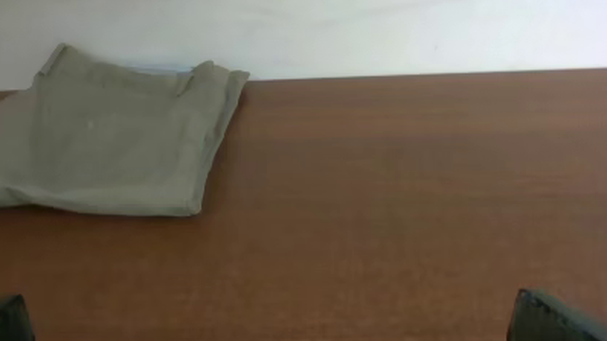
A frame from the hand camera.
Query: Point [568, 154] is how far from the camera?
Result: 45.8 cm or so.
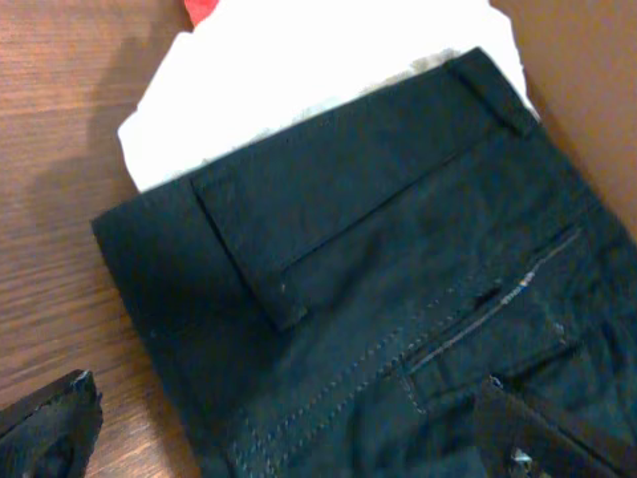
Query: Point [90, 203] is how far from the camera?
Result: 15.4 cm or so.
